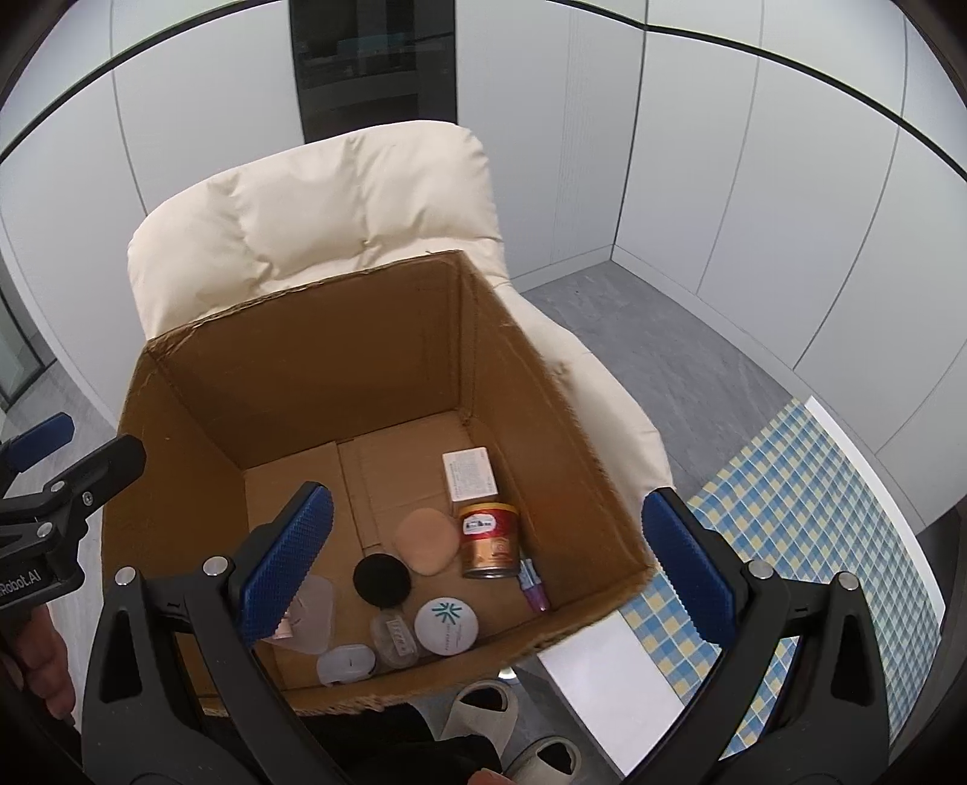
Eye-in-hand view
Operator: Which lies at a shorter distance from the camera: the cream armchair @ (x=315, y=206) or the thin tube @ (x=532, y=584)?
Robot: The thin tube
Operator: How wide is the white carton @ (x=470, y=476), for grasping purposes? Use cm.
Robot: About 4.4 centimetres
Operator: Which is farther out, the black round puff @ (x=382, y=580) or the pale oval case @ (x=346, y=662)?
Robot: The black round puff
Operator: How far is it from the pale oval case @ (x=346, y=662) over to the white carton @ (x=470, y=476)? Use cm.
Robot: About 21.4 centimetres
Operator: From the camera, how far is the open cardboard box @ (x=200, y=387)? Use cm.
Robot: About 27.0 centimetres
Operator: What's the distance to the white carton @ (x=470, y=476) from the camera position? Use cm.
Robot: About 34.1 centimetres
